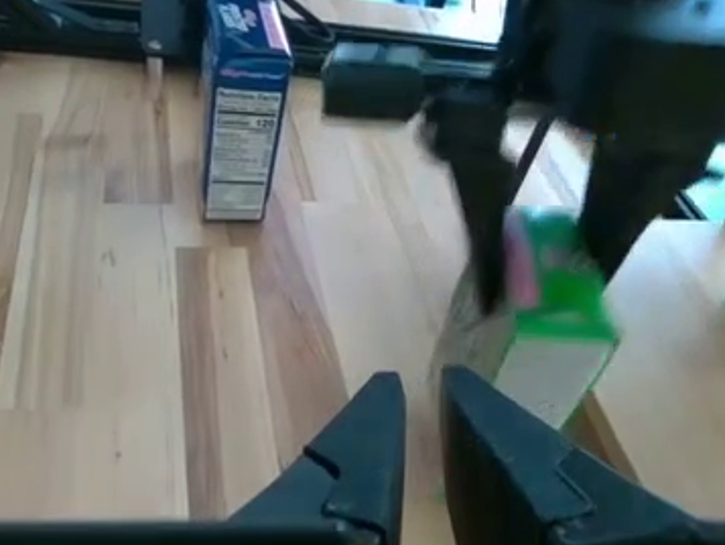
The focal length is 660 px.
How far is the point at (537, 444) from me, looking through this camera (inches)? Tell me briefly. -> Roughly 3.0 inches from the viewpoint.
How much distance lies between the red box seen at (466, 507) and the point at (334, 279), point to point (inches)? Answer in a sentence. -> I'd need a view that shows the red box, and this one doesn't.
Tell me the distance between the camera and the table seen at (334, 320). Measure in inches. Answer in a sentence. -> It's 15.7 inches away.
